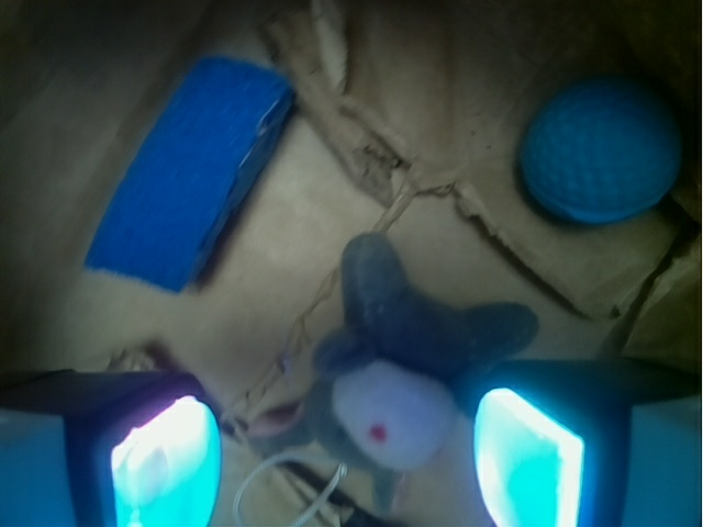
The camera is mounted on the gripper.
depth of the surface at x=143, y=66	10 centimetres
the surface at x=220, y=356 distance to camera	12 centimetres
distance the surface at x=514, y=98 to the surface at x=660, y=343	9 centimetres
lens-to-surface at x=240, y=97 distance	10 centimetres
